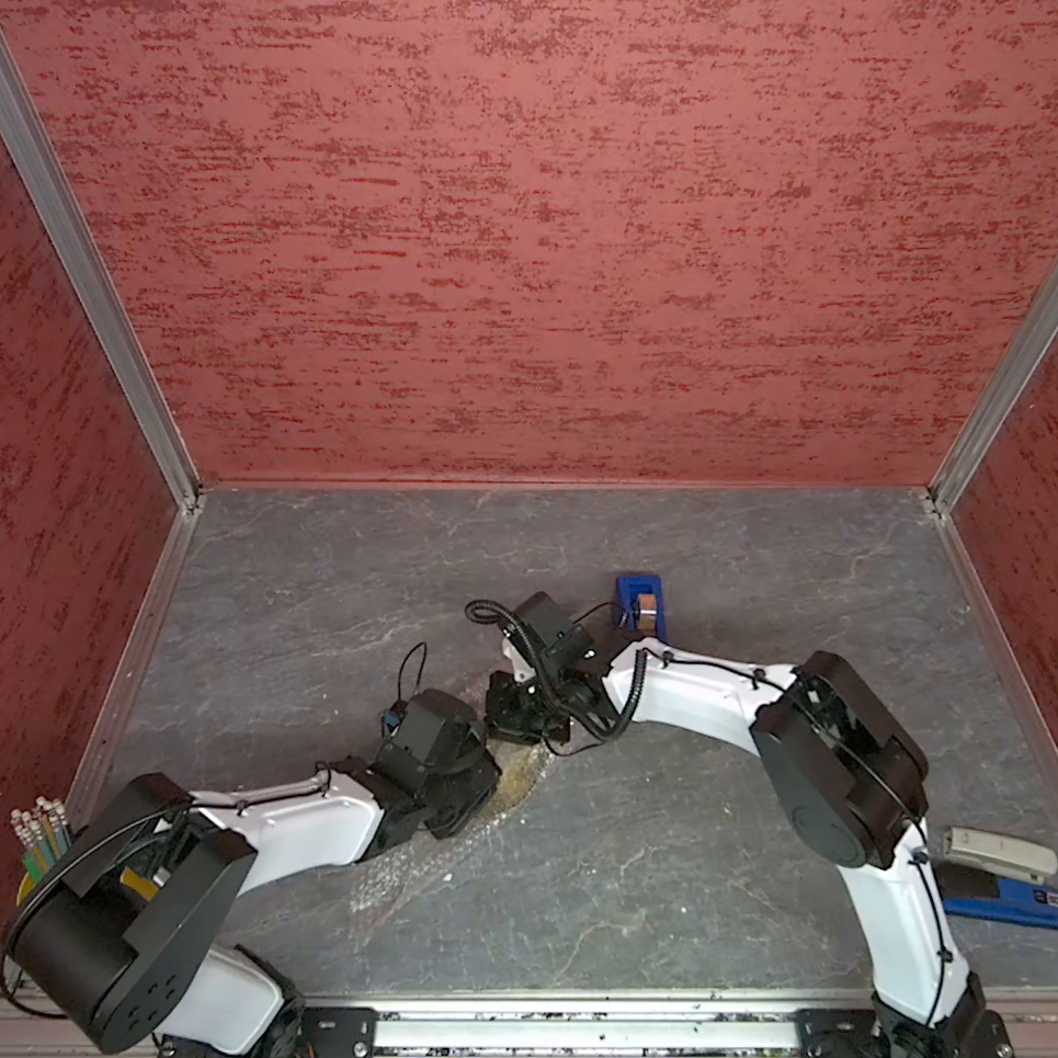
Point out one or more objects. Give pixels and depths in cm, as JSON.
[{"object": "bundle of pencils", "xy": [44, 830], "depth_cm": 71.8}, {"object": "blue stapler", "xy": [1017, 902], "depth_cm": 81.9}, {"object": "white stapler", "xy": [1021, 859], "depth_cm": 84.3}]
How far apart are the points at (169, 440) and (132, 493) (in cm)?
10.1
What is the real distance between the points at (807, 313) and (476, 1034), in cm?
91.7
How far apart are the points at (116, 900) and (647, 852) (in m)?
0.571
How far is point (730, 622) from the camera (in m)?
1.085
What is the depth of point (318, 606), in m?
1.097
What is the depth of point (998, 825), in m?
0.905
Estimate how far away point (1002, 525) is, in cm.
114.0
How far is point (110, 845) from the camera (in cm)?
45.1
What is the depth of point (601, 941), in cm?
82.3
